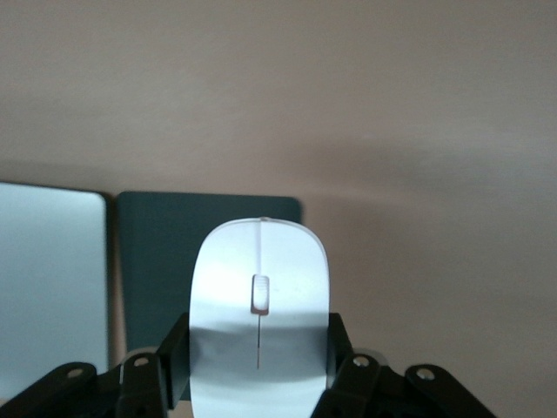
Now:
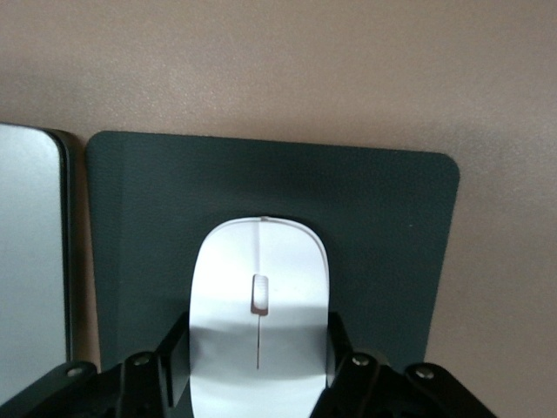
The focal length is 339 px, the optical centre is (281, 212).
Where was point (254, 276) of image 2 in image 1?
moved
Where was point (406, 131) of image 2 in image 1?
[274, 187]
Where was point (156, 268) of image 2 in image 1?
[152, 260]
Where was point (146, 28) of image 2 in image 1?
[144, 143]
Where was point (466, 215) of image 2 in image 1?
[311, 228]
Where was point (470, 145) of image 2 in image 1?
[308, 193]
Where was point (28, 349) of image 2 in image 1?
[86, 304]
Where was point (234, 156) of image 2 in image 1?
[189, 202]
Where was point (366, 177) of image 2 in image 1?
[256, 210]
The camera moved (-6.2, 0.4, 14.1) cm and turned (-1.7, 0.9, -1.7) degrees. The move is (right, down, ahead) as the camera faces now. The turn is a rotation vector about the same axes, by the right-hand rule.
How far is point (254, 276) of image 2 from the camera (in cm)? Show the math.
In image 1: it moved, so can't triangulate
Depth by eye: about 13.2 cm
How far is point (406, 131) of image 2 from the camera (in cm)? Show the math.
In image 1: (274, 187)
Lens distortion: small
Without the rotation = (274, 187) rotated by (1.7, -0.9, 1.7) degrees = (270, 177)
Disparity in x = 270 - 406 = -136 px
Pixels from centre = 270 - 281 = -11 px
Depth = (focal length * move right - pixels from centre * move ahead) / disparity = (339 * (-6.2) - (-11) * 14.1) / (-136) = (-2101.8 - (-155.1)) / (-136) = -1946.7 / (-136) = 14.3 cm
